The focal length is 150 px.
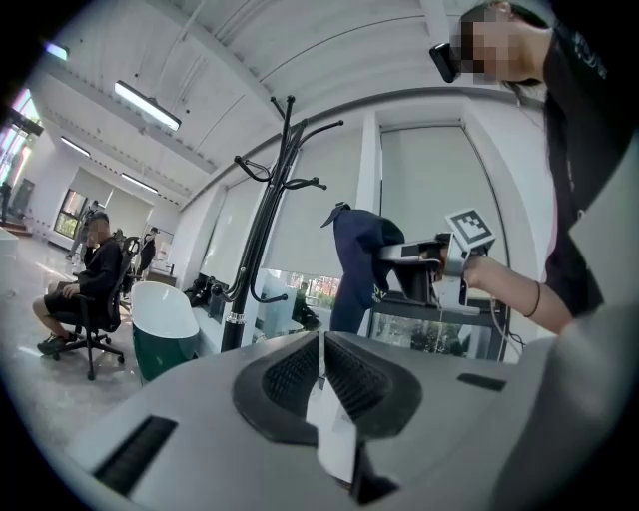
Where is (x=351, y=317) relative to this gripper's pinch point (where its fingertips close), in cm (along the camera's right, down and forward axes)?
(3.9, 4.6, 11.5)

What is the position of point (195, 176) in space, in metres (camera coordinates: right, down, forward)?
(-2.896, -1.816, 2.608)

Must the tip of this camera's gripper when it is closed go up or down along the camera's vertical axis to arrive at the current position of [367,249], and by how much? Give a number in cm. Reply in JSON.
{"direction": "up", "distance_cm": 6.3}

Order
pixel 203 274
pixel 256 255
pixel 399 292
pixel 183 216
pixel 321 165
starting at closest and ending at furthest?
pixel 256 255
pixel 399 292
pixel 321 165
pixel 203 274
pixel 183 216

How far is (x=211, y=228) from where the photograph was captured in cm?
224.8

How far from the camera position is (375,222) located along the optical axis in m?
0.229

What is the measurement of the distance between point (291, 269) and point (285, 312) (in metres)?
0.630

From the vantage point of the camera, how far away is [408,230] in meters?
0.807

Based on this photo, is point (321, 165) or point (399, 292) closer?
point (399, 292)

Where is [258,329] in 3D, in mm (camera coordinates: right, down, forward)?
(-692, 812, 1469)

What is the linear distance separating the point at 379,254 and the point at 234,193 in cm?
275.0

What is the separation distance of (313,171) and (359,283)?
1.356 m

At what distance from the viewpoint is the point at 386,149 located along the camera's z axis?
1.052 meters

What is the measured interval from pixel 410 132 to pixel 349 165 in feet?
2.224

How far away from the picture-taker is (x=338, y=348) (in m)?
0.086

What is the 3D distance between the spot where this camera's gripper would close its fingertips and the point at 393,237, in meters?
0.193

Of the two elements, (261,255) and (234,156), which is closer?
(261,255)

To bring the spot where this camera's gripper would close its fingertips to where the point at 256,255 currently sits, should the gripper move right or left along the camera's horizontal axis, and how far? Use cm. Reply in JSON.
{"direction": "left", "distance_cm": 18.1}

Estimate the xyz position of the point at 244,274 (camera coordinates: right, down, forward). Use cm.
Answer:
(-19.5, 4.9, 35.2)

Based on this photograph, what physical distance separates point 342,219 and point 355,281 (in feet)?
0.364

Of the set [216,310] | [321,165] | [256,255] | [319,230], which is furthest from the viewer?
[216,310]

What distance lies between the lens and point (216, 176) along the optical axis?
233.4cm

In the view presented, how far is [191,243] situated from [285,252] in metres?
2.198

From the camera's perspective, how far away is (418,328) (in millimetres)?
706

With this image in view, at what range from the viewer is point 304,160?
142.4cm

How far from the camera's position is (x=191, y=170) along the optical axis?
94.99 inches

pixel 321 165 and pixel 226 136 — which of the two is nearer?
pixel 321 165
